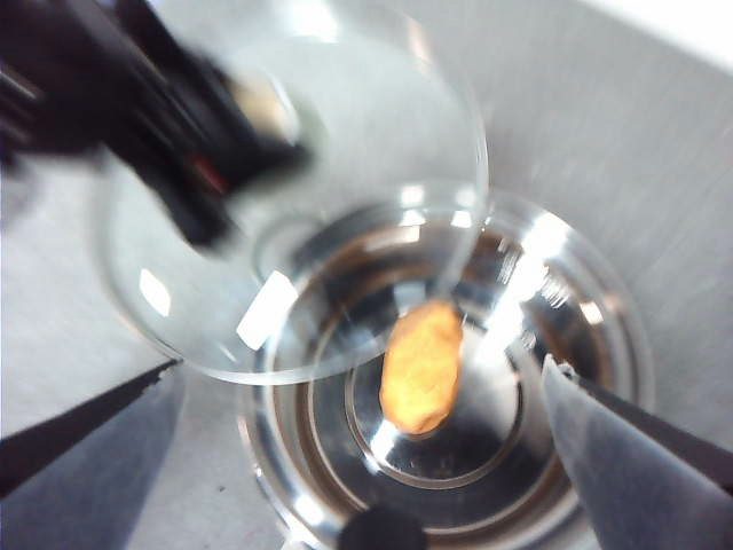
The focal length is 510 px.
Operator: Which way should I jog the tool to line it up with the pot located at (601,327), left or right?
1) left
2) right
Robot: 2) right
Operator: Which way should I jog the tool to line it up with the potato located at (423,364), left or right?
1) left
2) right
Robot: 2) right
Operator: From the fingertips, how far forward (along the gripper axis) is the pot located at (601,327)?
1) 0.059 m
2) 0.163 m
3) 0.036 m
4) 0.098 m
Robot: 2) 0.163 m
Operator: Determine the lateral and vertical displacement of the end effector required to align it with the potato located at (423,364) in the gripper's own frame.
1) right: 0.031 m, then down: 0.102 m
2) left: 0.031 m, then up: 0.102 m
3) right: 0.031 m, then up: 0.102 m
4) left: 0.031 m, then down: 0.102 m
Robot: 1) right: 0.031 m, then down: 0.102 m
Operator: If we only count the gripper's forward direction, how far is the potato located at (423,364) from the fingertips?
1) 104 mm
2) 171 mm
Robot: 2) 171 mm
